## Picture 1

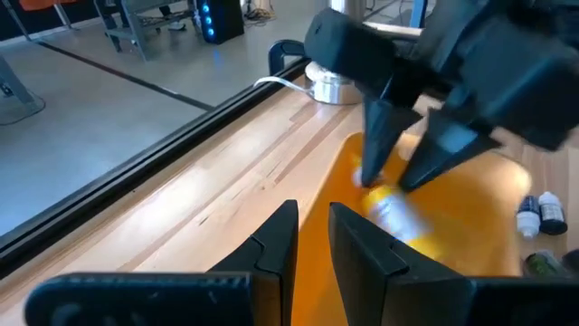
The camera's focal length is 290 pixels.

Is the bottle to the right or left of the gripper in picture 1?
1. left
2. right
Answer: 2.
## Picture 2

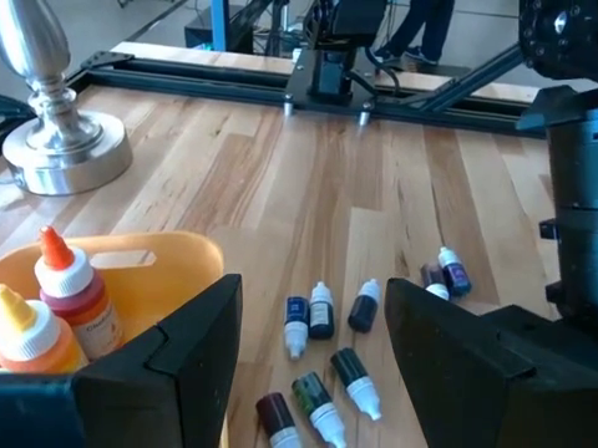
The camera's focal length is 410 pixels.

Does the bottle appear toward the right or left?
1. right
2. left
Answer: 2.
